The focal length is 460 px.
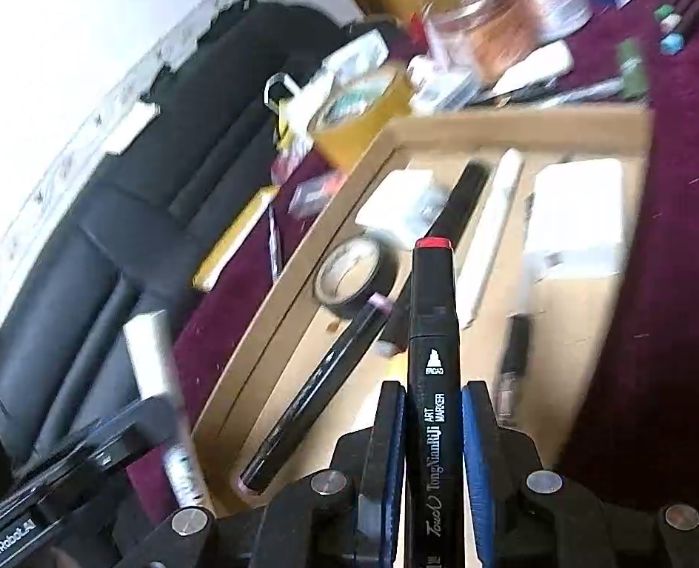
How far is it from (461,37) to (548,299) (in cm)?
23.0

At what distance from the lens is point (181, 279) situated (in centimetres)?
110.2

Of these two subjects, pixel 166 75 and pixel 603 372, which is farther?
pixel 166 75

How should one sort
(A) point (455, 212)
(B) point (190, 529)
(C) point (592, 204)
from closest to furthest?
(B) point (190, 529) < (C) point (592, 204) < (A) point (455, 212)

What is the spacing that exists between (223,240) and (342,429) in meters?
0.970

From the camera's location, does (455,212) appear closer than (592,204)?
No

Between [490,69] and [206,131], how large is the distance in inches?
39.94

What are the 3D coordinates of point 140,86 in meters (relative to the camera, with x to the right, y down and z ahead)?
(-0.687, -0.608, 1.238)

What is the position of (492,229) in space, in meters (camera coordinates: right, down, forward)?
(0.081, -0.031, 0.249)

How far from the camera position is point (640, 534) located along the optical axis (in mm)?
59

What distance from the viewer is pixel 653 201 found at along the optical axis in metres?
0.198

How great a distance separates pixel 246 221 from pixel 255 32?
0.623 m

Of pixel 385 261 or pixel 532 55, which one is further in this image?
pixel 532 55

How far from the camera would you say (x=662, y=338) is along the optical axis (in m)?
0.162

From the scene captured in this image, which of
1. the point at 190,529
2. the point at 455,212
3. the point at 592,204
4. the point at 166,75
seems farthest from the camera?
the point at 166,75

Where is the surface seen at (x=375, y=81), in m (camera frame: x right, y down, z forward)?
(0.020, -0.189, 0.395)

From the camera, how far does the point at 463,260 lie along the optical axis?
0.843 ft

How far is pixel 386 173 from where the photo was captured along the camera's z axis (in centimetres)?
34.0

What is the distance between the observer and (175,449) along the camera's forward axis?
6.95 inches

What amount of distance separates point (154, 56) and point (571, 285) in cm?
148.0

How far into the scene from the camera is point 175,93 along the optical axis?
114.0cm

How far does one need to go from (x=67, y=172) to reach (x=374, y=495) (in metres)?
1.420

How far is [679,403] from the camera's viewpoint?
143 mm
